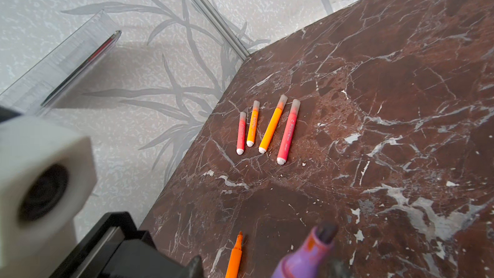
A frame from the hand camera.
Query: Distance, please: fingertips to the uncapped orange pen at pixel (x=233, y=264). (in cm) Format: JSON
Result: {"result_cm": 22.9}
